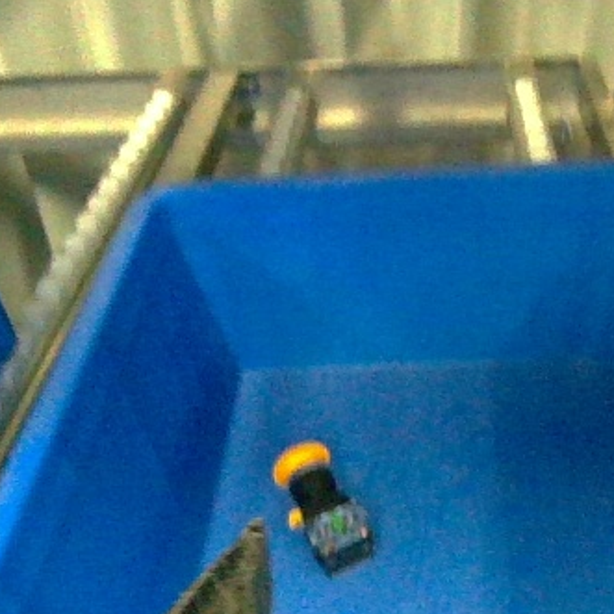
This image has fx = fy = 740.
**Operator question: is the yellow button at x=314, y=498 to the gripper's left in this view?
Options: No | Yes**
Yes

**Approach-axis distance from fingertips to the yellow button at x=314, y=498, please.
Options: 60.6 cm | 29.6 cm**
29.6 cm

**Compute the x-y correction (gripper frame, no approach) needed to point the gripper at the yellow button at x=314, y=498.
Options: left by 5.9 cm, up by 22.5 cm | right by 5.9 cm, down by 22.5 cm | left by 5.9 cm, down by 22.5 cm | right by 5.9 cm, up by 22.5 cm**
left by 5.9 cm, down by 22.5 cm

